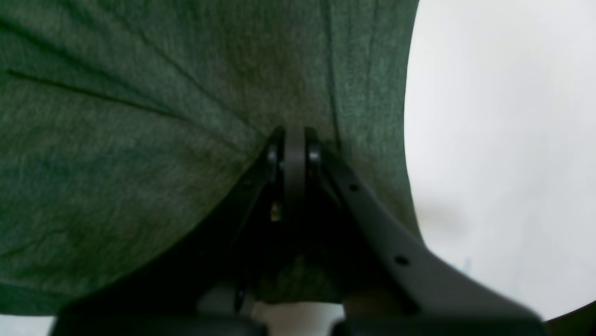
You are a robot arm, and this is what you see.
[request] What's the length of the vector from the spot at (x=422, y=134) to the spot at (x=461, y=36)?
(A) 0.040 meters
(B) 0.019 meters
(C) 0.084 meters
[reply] A
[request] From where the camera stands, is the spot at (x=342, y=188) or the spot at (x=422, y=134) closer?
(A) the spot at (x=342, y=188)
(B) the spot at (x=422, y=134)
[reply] A
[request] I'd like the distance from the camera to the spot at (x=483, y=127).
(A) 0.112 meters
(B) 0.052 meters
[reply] A
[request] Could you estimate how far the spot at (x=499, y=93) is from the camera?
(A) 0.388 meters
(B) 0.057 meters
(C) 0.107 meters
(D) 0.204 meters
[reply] C
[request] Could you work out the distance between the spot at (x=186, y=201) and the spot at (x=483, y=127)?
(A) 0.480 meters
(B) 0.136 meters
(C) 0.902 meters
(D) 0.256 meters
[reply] B
